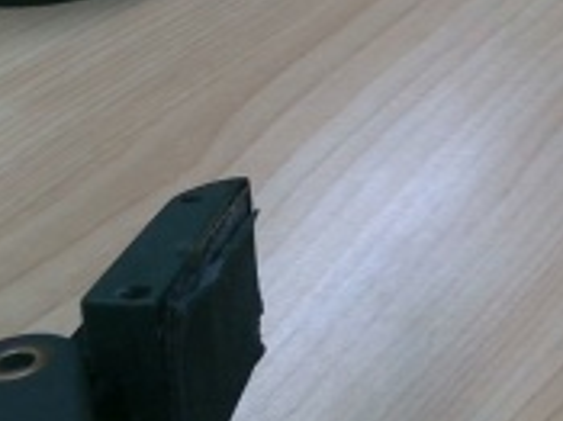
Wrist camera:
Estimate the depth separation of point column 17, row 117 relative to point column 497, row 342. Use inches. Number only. 1.6
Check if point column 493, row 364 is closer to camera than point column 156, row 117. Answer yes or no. Yes.
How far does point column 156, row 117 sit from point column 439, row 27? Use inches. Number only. 3.7
